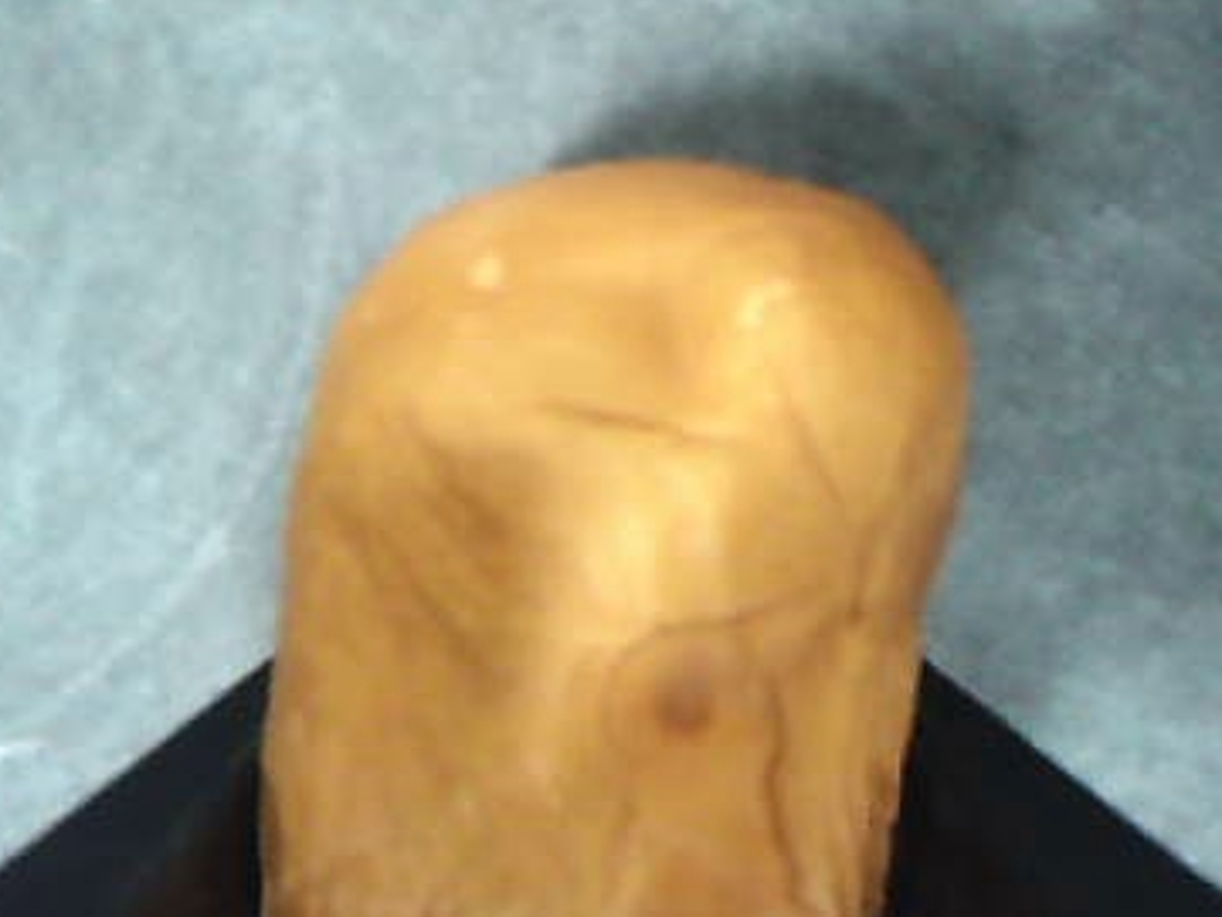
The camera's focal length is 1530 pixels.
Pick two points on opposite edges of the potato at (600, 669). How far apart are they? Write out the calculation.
Physical size ≈ 4.1 cm
Endpoints: (281, 634), (915, 705)
Size in the image = sqrt((915 - 281)^2 + (705 - 634)^2) = 638 px
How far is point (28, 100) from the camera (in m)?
0.14
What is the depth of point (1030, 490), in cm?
13.5
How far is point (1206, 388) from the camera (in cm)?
13.1
